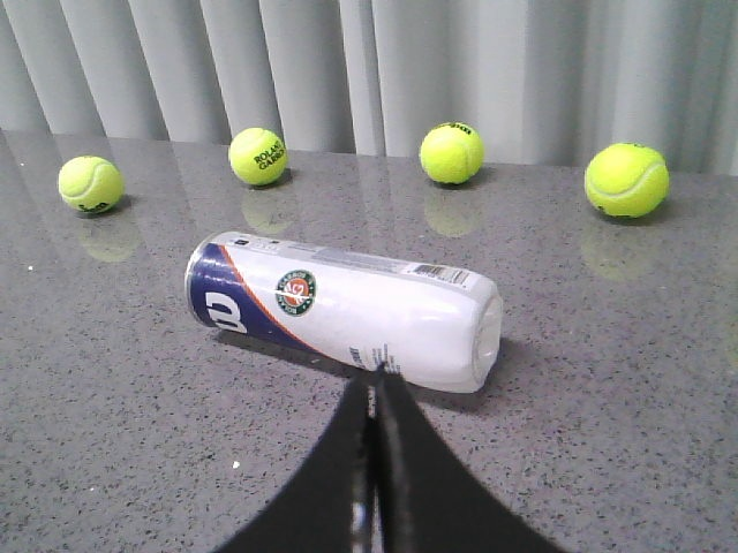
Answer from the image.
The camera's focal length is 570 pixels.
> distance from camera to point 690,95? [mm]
583 millimeters
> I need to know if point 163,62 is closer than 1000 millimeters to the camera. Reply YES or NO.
YES
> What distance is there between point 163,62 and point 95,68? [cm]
16.7 centimeters
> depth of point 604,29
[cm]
59.2 centimeters
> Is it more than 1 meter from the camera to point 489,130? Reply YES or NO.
NO
